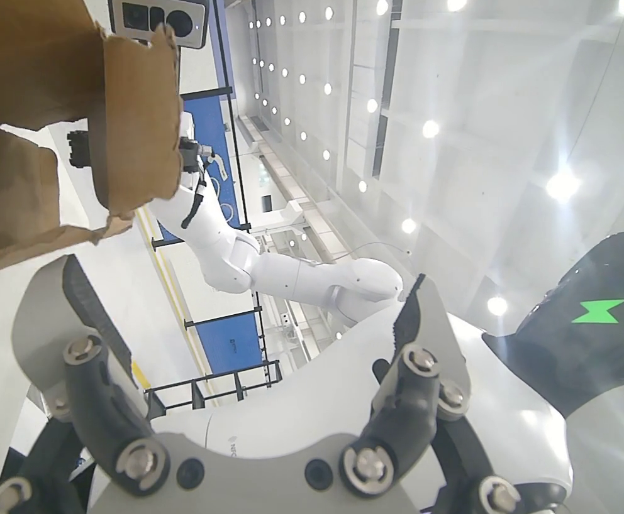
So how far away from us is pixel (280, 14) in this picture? 6.85 meters
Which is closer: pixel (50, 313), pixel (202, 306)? pixel (50, 313)
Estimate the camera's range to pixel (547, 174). 3.82 meters
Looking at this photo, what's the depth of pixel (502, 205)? 4.26 meters
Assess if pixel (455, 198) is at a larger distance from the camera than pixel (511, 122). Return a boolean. true
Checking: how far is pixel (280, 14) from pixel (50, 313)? 8.85 meters
